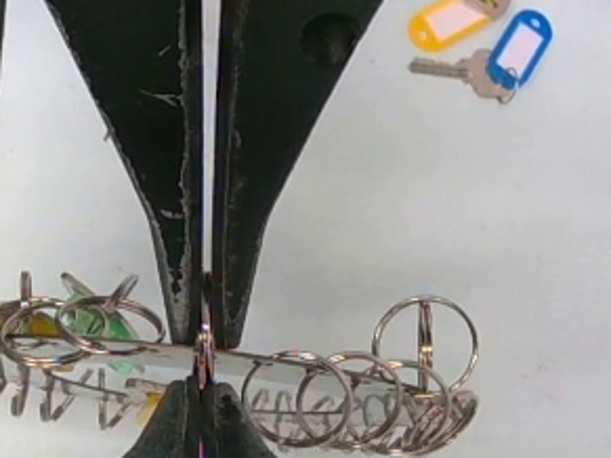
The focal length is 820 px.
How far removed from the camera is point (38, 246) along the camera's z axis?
1.158 ft

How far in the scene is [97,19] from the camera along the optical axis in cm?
10.7

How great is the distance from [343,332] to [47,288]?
0.439ft

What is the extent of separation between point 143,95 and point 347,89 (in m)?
0.299

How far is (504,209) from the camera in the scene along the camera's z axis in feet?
1.358

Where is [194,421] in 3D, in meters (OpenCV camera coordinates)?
(-0.016, 0.028, 0.118)

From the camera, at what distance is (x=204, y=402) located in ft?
0.425

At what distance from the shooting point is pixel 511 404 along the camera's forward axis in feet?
1.265

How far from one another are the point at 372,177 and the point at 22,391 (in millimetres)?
194

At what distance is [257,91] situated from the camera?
11.7 centimetres

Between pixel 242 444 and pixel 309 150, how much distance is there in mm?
296

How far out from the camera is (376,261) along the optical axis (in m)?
0.389

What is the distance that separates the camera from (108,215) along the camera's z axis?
0.365 meters

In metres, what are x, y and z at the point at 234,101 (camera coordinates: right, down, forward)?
(-0.010, -0.018, 0.118)

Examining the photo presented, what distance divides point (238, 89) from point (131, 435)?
25.4 centimetres

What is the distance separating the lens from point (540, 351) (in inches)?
15.65

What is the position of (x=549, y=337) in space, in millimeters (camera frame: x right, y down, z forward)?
(114, 52, 401)

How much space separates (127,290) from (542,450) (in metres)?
0.203
